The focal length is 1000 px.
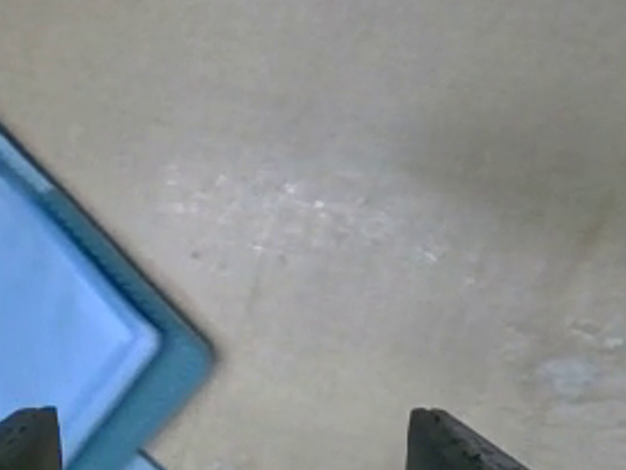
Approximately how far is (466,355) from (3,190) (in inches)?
4.56

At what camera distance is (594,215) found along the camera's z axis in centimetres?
18.9

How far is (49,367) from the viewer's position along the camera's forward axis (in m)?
0.244

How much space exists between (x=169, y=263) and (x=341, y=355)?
0.151ft

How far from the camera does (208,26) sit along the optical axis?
0.692 ft

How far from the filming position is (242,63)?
0.210 m

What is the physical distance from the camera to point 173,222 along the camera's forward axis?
0.750 feet

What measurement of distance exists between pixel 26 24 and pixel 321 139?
0.077 metres

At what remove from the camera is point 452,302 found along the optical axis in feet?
0.675

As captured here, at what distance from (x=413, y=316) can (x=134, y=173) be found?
0.072m

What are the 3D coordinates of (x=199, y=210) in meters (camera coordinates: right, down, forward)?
(-0.026, -0.005, 0.224)

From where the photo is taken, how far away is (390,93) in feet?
0.652

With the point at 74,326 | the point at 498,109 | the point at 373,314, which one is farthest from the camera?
the point at 74,326

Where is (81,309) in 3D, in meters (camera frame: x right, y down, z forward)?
(-0.055, 0.018, 0.234)

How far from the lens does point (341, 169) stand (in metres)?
0.208

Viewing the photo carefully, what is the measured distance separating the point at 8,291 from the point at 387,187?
0.334 ft

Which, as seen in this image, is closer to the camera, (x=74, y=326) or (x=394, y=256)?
(x=394, y=256)

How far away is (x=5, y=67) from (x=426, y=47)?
0.104 metres

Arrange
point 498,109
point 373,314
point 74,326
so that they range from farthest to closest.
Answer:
point 74,326, point 373,314, point 498,109

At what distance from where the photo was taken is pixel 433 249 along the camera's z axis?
204 millimetres

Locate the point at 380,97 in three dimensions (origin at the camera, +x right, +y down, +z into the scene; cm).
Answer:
(1.3, -2.7, 20.0)
